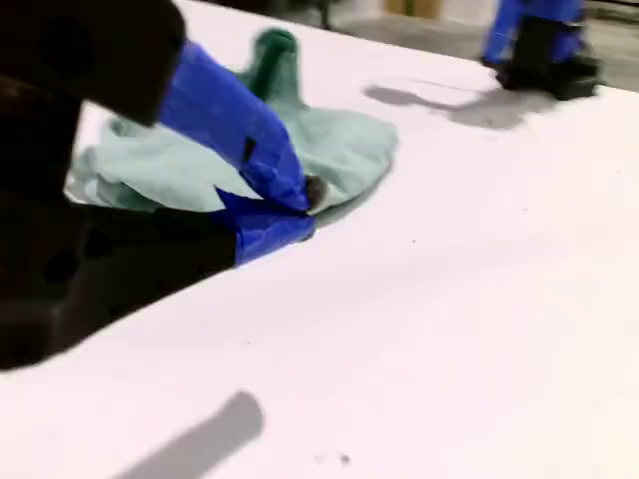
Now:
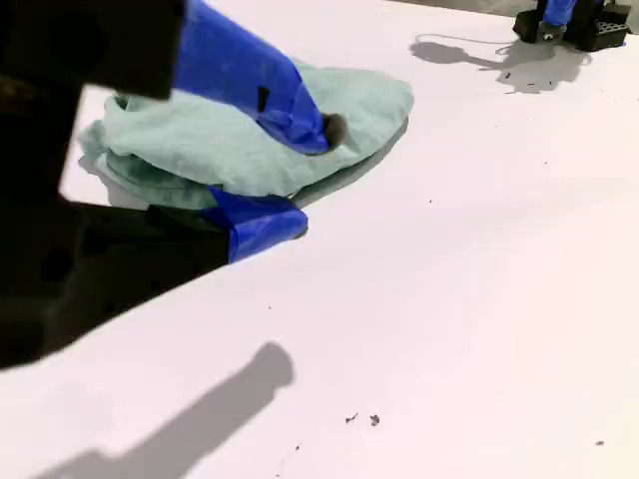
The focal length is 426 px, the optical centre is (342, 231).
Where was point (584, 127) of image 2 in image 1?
[556, 174]
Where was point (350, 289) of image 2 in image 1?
[330, 330]
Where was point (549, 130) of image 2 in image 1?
[524, 175]
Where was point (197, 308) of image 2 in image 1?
[176, 348]
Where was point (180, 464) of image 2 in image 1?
out of view
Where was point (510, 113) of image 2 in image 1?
[488, 157]
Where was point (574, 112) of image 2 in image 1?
[548, 159]
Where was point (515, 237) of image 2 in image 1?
[490, 281]
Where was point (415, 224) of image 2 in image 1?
[395, 264]
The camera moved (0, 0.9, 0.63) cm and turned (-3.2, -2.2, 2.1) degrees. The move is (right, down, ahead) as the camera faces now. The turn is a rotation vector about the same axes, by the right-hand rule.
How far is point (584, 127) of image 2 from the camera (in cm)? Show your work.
Match in image 1: (556, 174)
Lens distortion: too large to triangulate
Depth by eye ~ 28.2 cm
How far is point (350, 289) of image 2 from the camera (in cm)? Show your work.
Match in image 1: (330, 330)
Lens distortion: too large to triangulate
Depth by eye ~ 16.7 cm
